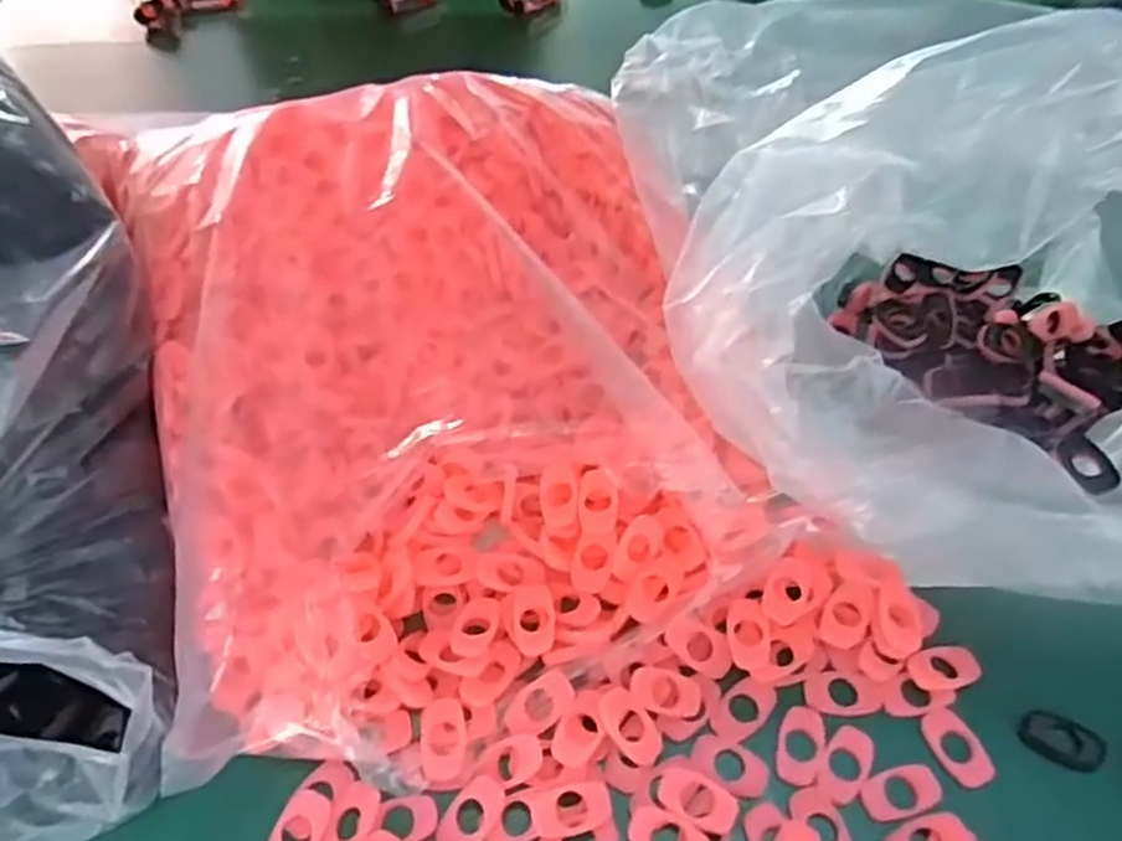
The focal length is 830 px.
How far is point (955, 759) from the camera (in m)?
0.353
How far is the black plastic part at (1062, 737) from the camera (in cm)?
35.6
